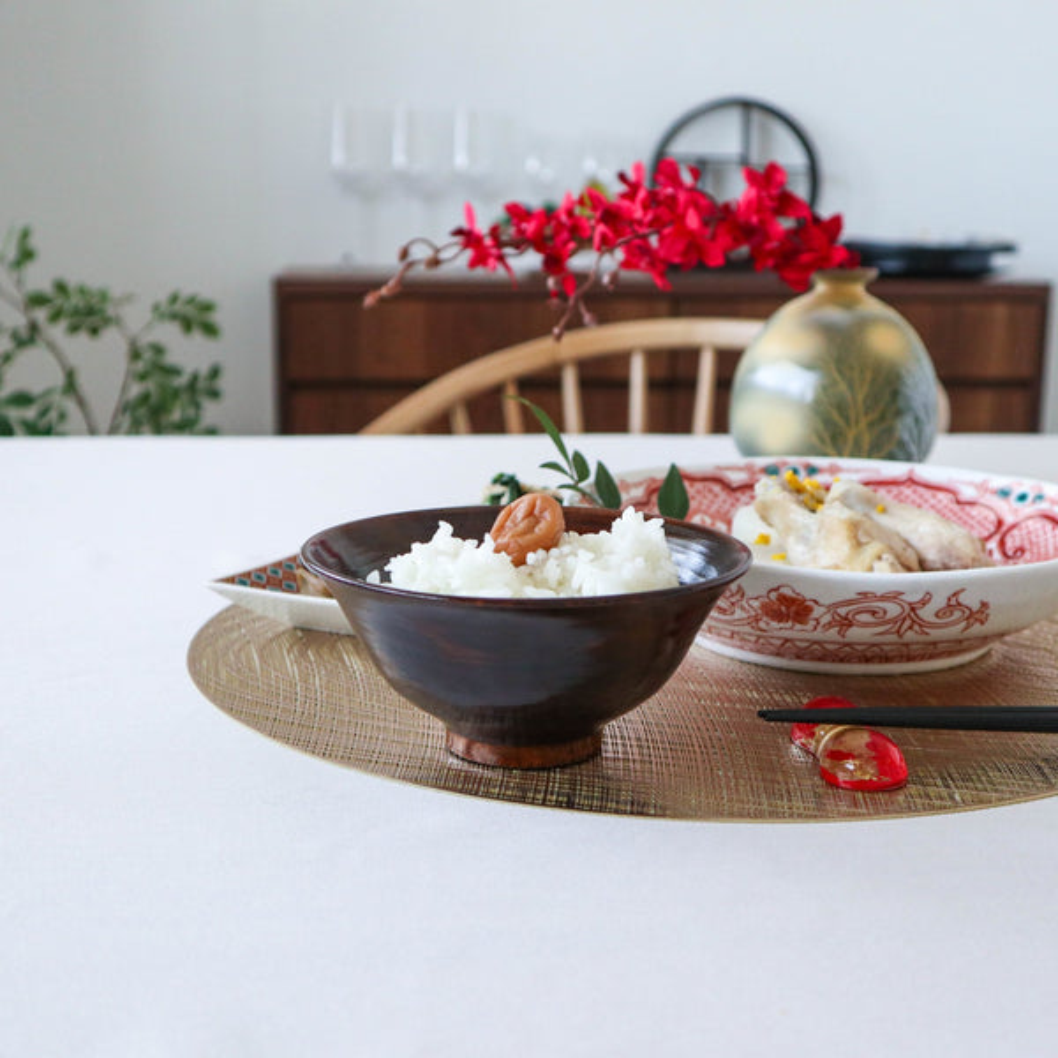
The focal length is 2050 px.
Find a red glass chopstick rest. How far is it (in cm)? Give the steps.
Location: (850, 752)
Edges: (794, 723), (903, 783)
Apparent span = √((903 − 794)² + (783 − 723)²) = 124 px
Real span ≈ 3.6 cm
Depth = focal length × real span ÷ apparent span = 2050 × 3.6 ÷ 124 = 59.5 cm
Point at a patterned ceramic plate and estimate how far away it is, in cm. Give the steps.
Location: (283, 596)
Edges: (210, 581), (351, 630)
Apparent span = √((351 − 210)² + (630 − 581)²) = 149 px
Real span ≈ 5.1 cm
Depth = focal length × real span ÷ apparent span = 2050 × 5.1 ÷ 149 = 70.2 cm
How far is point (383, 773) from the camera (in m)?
0.594
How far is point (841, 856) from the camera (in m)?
0.561
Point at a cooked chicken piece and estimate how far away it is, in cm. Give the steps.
Location: (914, 528)
Edges: (831, 485), (990, 565)
Apparent span = √((990 − 831)² + (565 − 485)²) = 178 px
Real span ≈ 6.2 cm
Depth = focal length × real span ÷ apparent span = 2050 × 6.2 ÷ 178 = 71.4 cm
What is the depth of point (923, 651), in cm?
67.2
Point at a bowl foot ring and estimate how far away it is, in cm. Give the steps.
Location: (522, 752)
Edges: (448, 750), (596, 752)
Apparent span = √((596 − 448)² + (752 − 750)²) = 148 px
Real span ≈ 4.3 cm
Depth = focal length × real span ÷ apparent span = 2050 × 4.3 ÷ 148 = 59.6 cm
